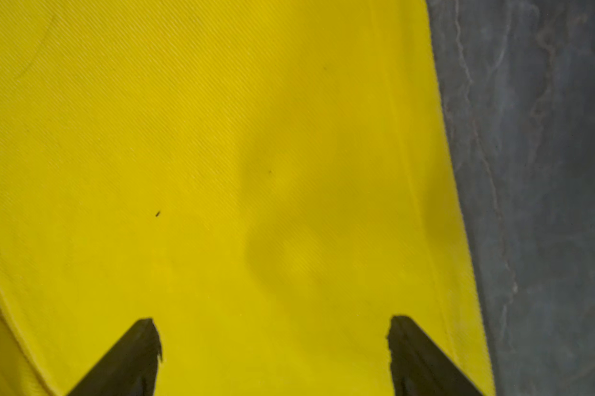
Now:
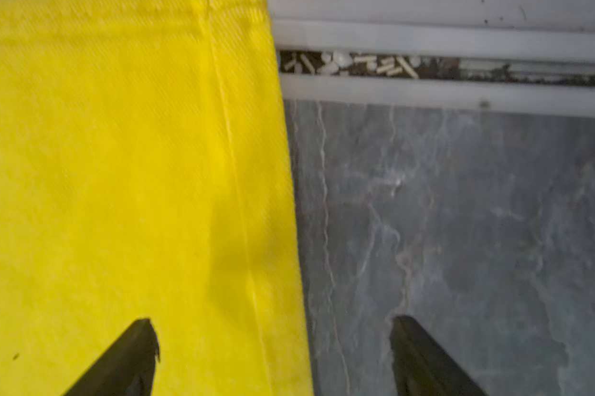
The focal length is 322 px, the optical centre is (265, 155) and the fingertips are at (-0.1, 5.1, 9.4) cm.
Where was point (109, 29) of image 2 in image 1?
out of view
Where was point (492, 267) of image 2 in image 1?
out of view
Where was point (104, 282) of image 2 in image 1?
[237, 116]
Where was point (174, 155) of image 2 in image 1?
out of view
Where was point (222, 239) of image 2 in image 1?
[353, 47]
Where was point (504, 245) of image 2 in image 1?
out of view
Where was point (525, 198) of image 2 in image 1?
out of view
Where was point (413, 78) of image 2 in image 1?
out of view
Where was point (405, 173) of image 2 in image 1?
out of view
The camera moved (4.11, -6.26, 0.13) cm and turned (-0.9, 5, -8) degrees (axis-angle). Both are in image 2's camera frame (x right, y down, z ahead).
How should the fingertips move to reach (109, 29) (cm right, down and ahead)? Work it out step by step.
In image 1: out of view, so can't triangulate
Estimated depth ≈ 10.5 cm
Right of the camera ≈ -5.1 cm
Down from the camera ≈ -3.8 cm
From the fingertips = (right, down, depth) − fingertips = (-5.1, -3.8, 10.5) − (-0.1, 5.1, 9.4) = (-5.0, -8.9, 1.1) cm
If I closed now, would that point be between the fingertips? no
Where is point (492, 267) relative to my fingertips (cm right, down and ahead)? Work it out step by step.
In image 1: out of view, so can't triangulate
Estimated depth ≈ 11.7 cm
Right of the camera ≈ 8.2 cm
Down from the camera ≈ 3.8 cm
From the fingertips = (right, down, depth) − fingertips = (8.2, 3.8, 11.7) − (-0.1, 5.1, 9.4) = (8.3, -1.3, 2.3) cm
If I closed now, would that point be between the fingertips? no
